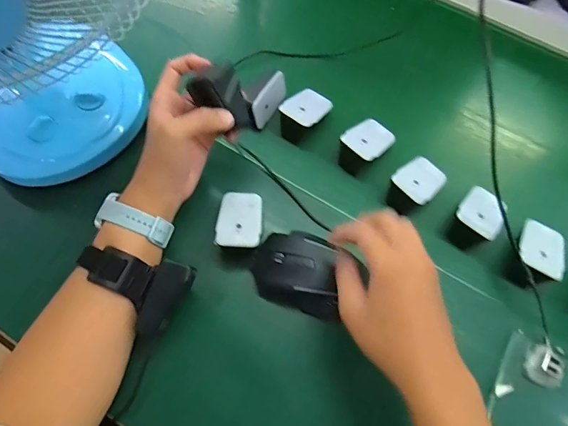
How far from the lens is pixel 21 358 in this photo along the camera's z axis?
337mm

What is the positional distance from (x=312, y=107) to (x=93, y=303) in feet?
1.039

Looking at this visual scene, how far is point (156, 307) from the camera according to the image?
368 millimetres

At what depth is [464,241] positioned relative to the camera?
451 mm

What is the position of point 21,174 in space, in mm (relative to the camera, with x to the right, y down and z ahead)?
(-284, -42, 437)

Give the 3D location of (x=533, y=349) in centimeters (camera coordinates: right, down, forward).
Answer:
(24.9, 13.6, 40.6)

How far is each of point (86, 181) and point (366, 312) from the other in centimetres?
38.6

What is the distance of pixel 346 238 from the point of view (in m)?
0.350

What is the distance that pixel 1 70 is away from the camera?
0.373 metres

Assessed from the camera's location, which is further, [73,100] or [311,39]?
[311,39]

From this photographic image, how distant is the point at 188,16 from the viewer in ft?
1.916

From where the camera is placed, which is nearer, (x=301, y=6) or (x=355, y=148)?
(x=355, y=148)

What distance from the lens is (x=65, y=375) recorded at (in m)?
0.345

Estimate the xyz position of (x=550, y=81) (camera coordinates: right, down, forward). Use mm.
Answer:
(453, -223, 693)

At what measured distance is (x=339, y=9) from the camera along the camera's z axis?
774 millimetres

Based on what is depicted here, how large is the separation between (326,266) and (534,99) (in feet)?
1.934

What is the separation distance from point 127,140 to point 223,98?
0.154 meters

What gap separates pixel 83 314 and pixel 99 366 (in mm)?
49

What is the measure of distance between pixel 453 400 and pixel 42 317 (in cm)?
33.6

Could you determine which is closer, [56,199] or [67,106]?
[67,106]

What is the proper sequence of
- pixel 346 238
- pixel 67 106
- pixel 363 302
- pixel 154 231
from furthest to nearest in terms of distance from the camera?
pixel 67 106
pixel 154 231
pixel 346 238
pixel 363 302

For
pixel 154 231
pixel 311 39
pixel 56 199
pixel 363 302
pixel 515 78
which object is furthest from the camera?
pixel 311 39

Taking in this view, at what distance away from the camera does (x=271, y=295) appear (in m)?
0.431
